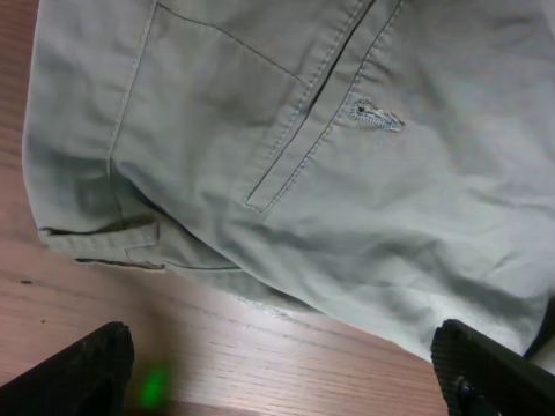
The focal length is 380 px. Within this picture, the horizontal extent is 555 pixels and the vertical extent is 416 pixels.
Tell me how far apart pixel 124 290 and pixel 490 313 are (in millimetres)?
222

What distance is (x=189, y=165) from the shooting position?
0.19m

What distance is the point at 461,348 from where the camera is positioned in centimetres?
8.1

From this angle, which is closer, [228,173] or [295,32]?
[295,32]

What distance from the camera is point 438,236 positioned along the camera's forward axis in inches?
8.13

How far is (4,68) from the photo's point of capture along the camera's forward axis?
175 millimetres

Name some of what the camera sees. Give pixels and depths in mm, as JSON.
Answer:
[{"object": "slit pocket", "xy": [304, 127], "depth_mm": 182}]

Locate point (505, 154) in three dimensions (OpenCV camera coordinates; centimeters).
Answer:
(11.3, -2.7, 18.3)

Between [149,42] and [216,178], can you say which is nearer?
[149,42]

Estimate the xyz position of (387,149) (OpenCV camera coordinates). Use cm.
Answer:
(5.4, -2.9, 18.4)

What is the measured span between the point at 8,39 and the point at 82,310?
0.16 metres

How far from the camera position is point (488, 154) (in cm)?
18.3

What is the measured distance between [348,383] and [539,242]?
0.511ft

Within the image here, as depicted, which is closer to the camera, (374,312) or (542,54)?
(542,54)

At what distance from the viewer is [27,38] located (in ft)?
0.56

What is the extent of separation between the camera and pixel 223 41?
0.17 m

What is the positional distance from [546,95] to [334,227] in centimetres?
12.0

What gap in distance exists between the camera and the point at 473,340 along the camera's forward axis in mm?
78
